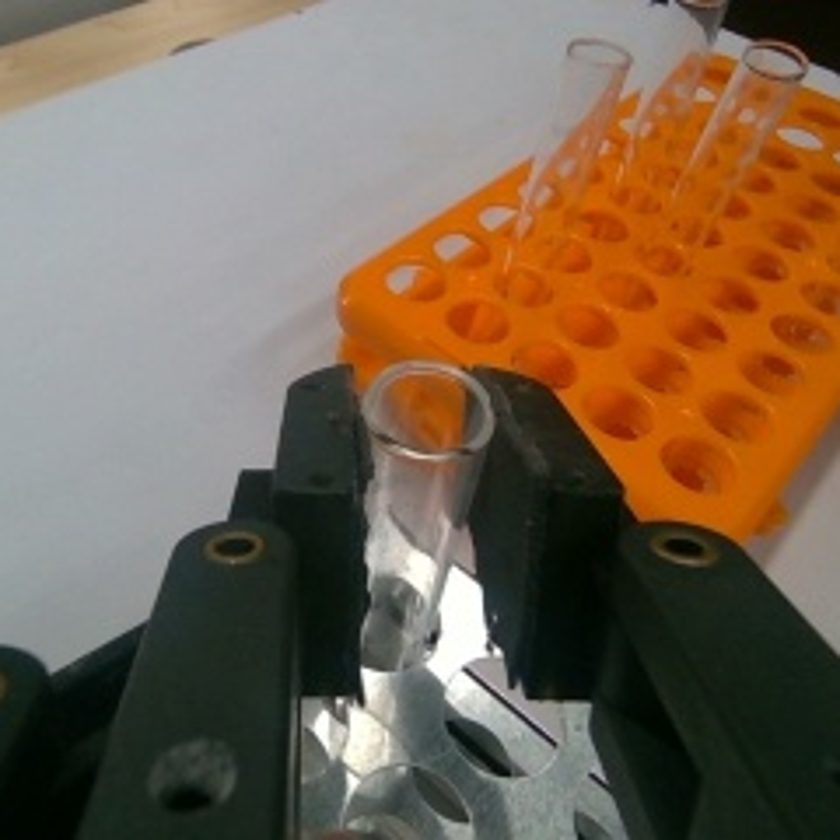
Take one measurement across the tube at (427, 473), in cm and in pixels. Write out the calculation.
Physical size ≈ 4.0 cm
Opposite edges: (427, 362), (427, 649)
Size in the image = 649 - 362 = 287 px
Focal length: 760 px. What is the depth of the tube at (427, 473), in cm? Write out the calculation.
Depth = focal length × physical size / size in the image = 760 × 4.0 / 287 = 10.6 cm
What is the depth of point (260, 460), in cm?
23.6
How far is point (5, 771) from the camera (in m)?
0.053
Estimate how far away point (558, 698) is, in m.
0.086
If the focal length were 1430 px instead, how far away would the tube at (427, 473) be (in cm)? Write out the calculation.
Depth = focal length × physical size / size in the image = 1430 × 4.0 / 287 = 19.9 cm
